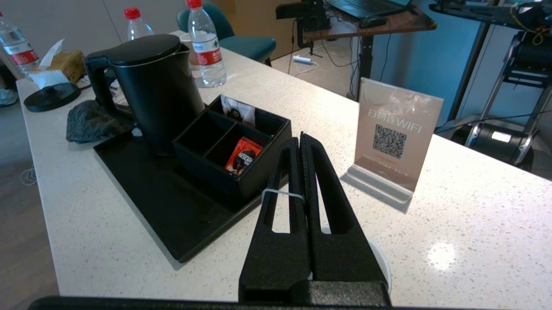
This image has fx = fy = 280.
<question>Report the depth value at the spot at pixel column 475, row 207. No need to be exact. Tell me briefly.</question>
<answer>That's 38 cm.</answer>
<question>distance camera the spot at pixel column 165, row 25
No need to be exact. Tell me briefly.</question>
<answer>I'd estimate 200 cm.</answer>
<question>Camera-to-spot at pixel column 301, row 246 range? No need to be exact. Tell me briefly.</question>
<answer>Its depth is about 8 cm.</answer>
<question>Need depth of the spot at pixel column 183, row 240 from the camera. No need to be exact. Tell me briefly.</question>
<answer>39 cm from the camera.</answer>
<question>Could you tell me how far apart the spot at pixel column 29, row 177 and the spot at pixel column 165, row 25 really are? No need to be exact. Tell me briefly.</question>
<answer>I'd say 141 cm.</answer>
